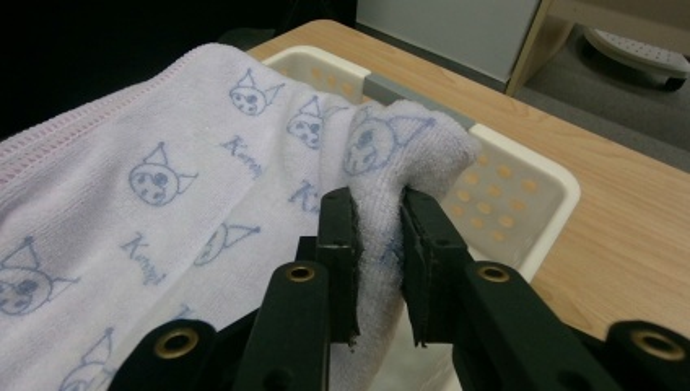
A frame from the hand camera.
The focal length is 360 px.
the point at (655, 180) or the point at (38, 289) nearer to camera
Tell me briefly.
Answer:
The point at (38, 289) is nearer the lens.
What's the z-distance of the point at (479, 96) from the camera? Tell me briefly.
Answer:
The point at (479, 96) sits about 363 mm away.
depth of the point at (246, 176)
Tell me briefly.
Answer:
146 mm.
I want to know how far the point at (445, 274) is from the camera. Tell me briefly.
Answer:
74 mm.
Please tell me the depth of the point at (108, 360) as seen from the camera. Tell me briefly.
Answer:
Around 106 mm.
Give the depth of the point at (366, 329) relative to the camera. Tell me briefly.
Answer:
The camera is 86 mm from the point at (366, 329).
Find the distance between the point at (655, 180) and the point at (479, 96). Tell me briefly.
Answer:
About 164 mm.
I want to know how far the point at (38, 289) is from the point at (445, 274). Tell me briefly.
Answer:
I get 132 mm.
